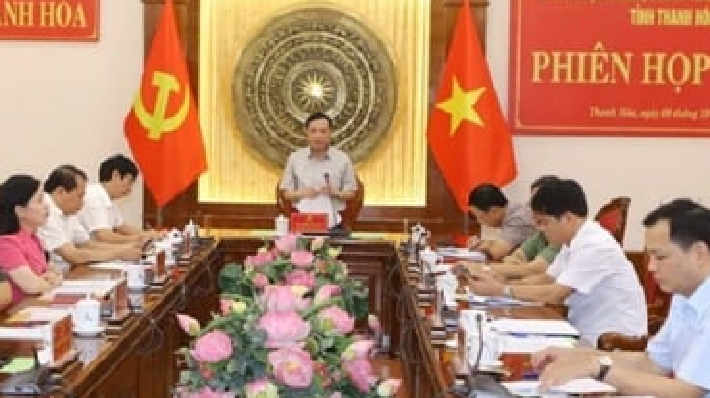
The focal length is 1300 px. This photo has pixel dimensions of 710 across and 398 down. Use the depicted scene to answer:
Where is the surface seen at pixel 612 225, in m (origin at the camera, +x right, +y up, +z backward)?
(1.36, -0.14, -7.00)

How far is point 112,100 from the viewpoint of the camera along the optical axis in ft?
25.9

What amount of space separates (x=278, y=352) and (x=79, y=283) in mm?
2338

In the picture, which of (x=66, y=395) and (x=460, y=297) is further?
(x=460, y=297)

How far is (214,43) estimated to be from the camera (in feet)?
26.0

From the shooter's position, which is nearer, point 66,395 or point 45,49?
point 66,395

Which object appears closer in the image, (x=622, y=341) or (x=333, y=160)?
(x=622, y=341)

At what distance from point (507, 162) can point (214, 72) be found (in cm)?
186

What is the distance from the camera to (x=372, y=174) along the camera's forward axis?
26.2 ft

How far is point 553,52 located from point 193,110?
85.7 inches

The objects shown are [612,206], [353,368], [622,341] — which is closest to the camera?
[353,368]

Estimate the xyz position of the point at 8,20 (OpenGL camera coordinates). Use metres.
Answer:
(-2.10, 1.09, -7.82)

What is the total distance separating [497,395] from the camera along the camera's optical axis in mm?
2795

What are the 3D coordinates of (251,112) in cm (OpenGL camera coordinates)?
(-63, 53, -795)

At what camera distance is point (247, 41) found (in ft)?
26.0

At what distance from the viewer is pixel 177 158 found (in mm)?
7577

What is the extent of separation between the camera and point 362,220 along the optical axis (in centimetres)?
788

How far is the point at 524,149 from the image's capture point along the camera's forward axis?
25.9ft

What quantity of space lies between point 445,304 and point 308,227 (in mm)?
2583

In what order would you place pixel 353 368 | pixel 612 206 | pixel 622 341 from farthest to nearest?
pixel 612 206
pixel 622 341
pixel 353 368

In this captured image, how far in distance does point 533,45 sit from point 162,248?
11.4 ft

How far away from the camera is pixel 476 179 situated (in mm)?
7569

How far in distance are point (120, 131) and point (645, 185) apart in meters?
3.18
